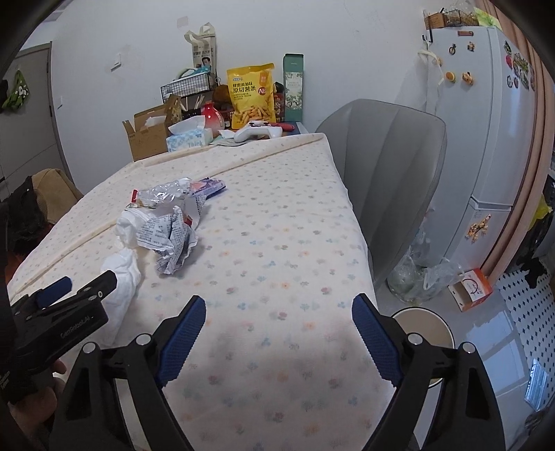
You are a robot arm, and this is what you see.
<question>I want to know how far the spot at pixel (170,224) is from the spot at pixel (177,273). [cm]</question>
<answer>5.4 centimeters</answer>
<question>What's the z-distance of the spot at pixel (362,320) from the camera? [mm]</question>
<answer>99 millimeters</answer>
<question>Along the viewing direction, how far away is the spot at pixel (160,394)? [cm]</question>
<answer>4.4 centimeters</answer>
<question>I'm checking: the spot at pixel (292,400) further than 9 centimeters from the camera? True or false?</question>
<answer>True</answer>
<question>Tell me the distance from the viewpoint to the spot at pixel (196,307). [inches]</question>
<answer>4.0 inches</answer>
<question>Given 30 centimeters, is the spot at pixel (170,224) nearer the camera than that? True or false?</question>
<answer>True</answer>
